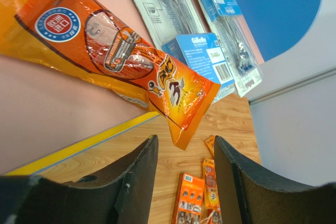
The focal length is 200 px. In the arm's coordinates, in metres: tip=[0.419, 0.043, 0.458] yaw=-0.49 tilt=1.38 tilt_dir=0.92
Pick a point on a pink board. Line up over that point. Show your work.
Pink board: pixel (41, 112)
Where the gripper would land: (156, 150)
Gap right in the image ≈ -0.089 m
Gap up in the image ≈ 0.009 m
Image right, in the arm's axes = (cos(yaw), sin(yaw)) = (cos(-0.49), sin(-0.49)) = (0.882, -0.471)
Image up, in the arm's axes = (-sin(yaw), cos(yaw)) = (0.471, 0.882)
Move = gap right × image right + gap up × image up = -0.089 × (0.882, -0.471) + 0.009 × (0.471, 0.882) = (-0.074, 0.050) m
New position = tip + move = (0.419, 0.043) + (-0.074, 0.050) = (0.345, 0.093) m
Length of the move = √((-0.074)² + 0.050²) = 0.089 m
Lined up before moving (within 0.02 m)? 0.089 ≥ 0.02, so no
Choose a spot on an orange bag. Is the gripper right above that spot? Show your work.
Orange bag: pixel (125, 60)
Where the gripper would land: (156, 150)
Gap right in the image ≈ -0.049 m
Gap up in the image ≈ 0.058 m
Image right, in the arm's axes = (cos(yaw), sin(yaw)) = (cos(-0.49), sin(-0.49)) = (0.882, -0.471)
Image up, in the arm's axes = (-sin(yaw), cos(yaw)) = (0.471, 0.882)
Move = gap right × image right + gap up × image up = -0.049 × (0.882, -0.471) + 0.058 × (0.471, 0.882) = (-0.016, 0.074) m
New position = tip + move = (0.419, 0.043) + (-0.016, 0.074) = (0.403, 0.117) m
Length of the move = √((-0.016)² + 0.074²) = 0.076 m
Lined up (within 0.02 m)? 0.076 ≥ 0.02, so no
